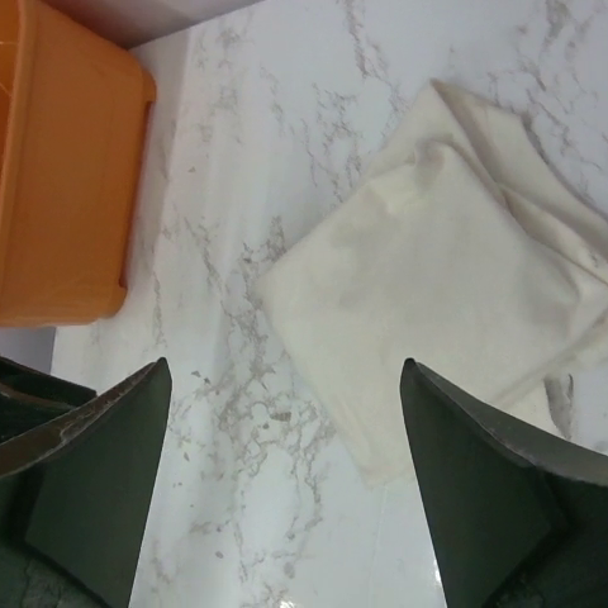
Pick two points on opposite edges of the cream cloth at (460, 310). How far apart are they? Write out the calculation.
Actual size ≈ 23.9 cm
Opposite edges: (347, 443), (566, 189)
Size in pixels = √((566 - 347)² + (443 - 189)²) = 335 px
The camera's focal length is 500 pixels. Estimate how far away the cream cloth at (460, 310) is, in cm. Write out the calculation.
Distance from the camera = focal length × actual size / size in pixels = 500 × 23.9 / 335 = 35.7 cm
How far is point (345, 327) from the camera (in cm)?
37.6
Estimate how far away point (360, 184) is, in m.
0.407
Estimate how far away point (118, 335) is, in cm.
64.2
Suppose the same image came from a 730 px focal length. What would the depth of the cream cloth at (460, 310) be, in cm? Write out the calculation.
Distance from the camera = focal length × actual size / size in pixels = 730 × 23.9 / 335 = 52.1 cm
